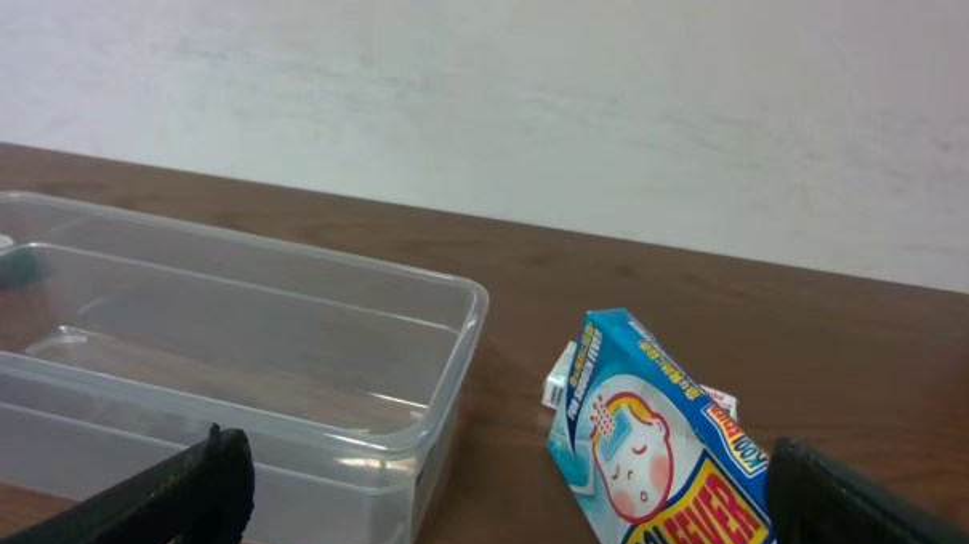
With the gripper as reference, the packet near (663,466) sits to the right.
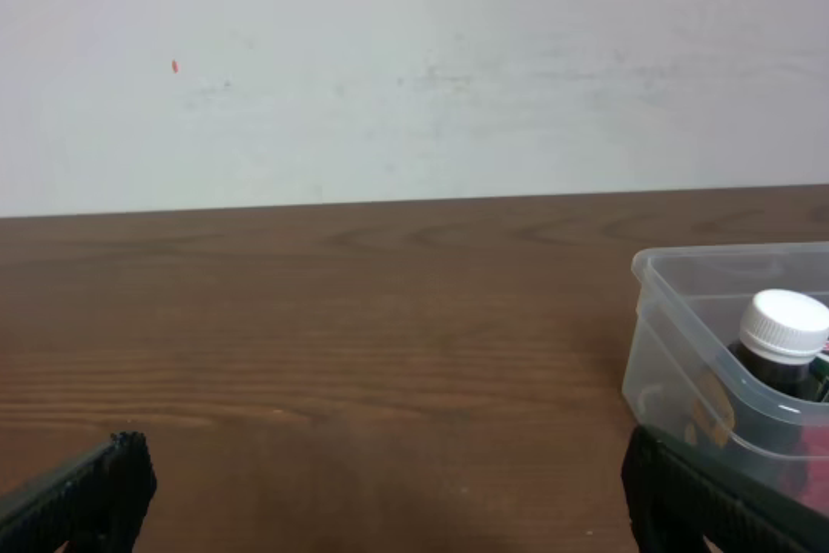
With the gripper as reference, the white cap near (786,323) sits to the right.
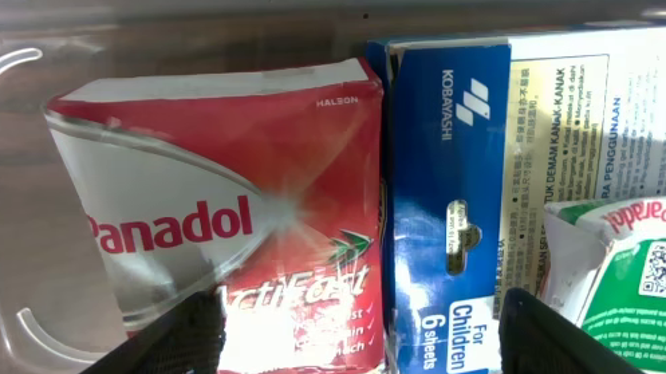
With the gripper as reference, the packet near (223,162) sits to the left.
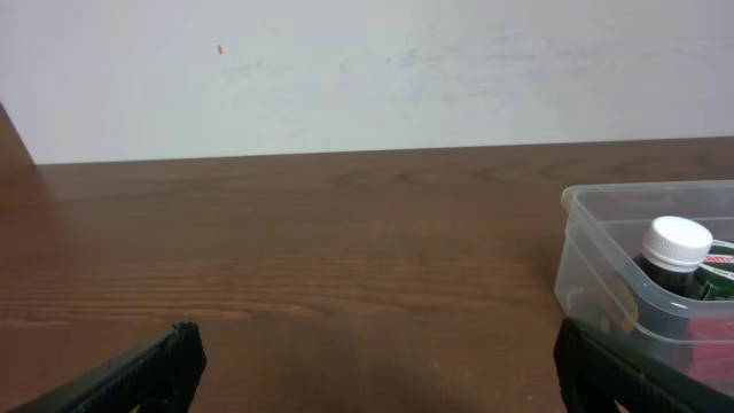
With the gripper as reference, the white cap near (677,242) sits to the right.
